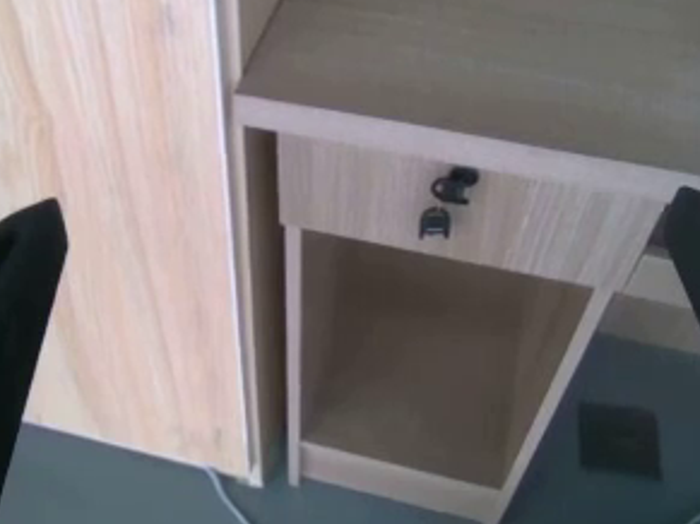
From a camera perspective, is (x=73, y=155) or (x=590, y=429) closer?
(x=73, y=155)

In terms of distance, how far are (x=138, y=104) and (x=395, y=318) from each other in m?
0.578

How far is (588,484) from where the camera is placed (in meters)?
1.042

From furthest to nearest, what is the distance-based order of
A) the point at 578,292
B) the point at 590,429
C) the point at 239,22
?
the point at 590,429
the point at 578,292
the point at 239,22

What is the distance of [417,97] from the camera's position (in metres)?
0.544

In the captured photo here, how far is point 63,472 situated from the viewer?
0.997 meters

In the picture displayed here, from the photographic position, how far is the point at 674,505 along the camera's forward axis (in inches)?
40.65

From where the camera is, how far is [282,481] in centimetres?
101.5

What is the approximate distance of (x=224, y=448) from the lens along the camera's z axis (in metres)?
0.903

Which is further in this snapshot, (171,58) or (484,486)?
(484,486)

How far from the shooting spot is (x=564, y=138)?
0.529 metres

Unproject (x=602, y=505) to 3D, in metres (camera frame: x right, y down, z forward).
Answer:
(0.320, 0.312, 1.027)

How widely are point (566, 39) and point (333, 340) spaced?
1.770 feet

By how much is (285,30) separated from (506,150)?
0.190m

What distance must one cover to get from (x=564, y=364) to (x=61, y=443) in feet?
2.192

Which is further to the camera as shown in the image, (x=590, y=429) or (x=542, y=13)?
(x=590, y=429)

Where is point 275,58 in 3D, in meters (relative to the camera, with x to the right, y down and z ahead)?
(-0.055, -0.146, 0.561)

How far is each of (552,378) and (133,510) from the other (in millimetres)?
555

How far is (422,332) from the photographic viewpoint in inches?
41.12

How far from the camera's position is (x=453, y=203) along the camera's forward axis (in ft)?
1.854

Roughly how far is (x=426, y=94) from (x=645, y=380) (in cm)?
73.8

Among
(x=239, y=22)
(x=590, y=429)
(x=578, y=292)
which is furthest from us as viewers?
(x=590, y=429)

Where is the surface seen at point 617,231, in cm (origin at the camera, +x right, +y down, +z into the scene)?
(19.1, -2.2, 58.0)
